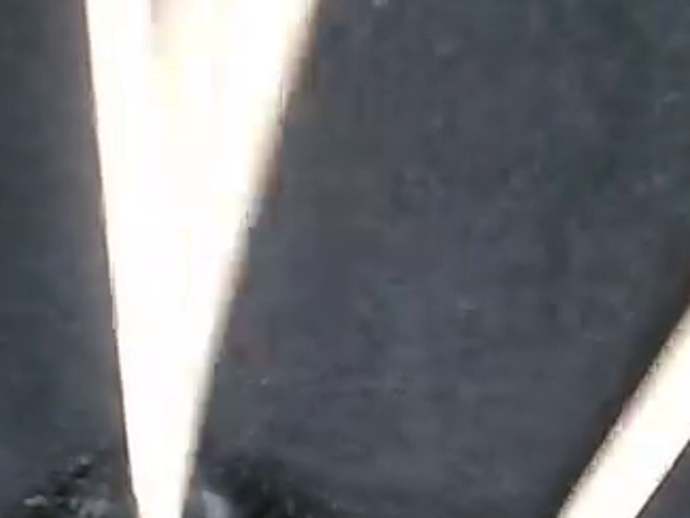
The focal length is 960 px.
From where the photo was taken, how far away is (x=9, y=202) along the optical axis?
0.104m

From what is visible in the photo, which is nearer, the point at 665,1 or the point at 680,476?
the point at 665,1

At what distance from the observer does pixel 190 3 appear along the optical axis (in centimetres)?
9.1

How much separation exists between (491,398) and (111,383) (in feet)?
0.149

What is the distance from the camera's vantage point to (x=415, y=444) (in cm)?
11.7

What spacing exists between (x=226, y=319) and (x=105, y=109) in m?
0.028

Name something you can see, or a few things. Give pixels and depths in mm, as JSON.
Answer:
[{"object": "held chopstick", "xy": [141, 247], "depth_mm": 105}]

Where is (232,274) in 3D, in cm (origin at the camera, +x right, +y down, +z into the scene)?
(-1.3, 0.2, 10.7)

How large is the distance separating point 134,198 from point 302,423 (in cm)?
3.5

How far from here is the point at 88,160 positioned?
0.330 feet

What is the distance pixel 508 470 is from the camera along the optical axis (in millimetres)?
117

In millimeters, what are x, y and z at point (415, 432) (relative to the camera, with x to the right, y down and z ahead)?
(8, 21, 116)

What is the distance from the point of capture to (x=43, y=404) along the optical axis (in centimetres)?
11.8

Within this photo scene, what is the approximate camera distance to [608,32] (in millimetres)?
92

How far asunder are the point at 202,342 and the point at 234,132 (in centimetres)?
2.8

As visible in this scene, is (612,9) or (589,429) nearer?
(612,9)

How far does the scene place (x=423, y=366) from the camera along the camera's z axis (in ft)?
0.364
